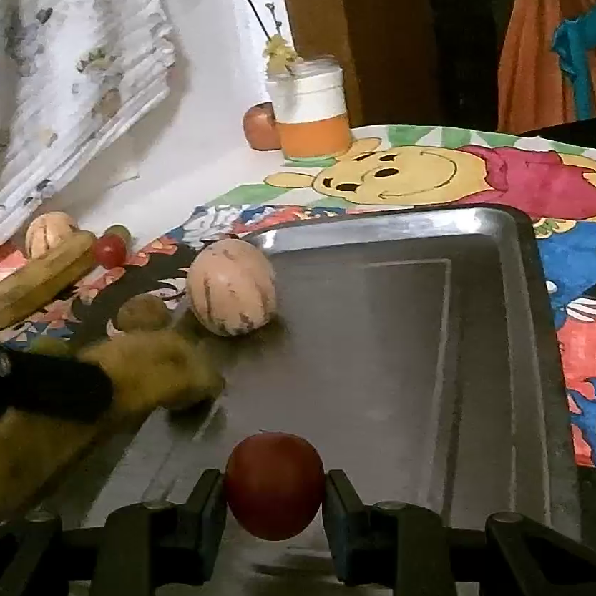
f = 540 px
- If the red round fruit at (273, 474) were put where the large pale fruit at (230, 277) is and the large pale fruit at (230, 277) where the red round fruit at (273, 474) is, would the large pale fruit at (230, 277) be moving toward the camera?
- yes
- For a loop over y counting down from height-1 in top-left-origin pixel coordinates, which is reached first, the large pale fruit at (230, 277) or the red round fruit at (273, 474)?
- the red round fruit
- If both were the same real size, which would look bigger in the photo: the large pale fruit at (230, 277) or the red round fruit at (273, 474)?
- the red round fruit
